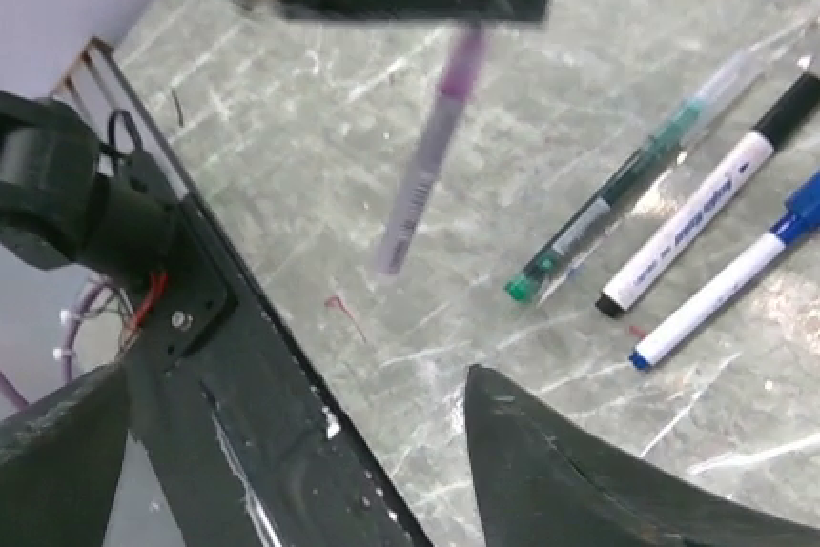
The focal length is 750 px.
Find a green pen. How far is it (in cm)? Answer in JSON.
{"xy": [700, 109], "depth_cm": 31.8}
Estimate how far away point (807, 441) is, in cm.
26.1
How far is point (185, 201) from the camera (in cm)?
53.8
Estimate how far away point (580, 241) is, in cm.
33.7
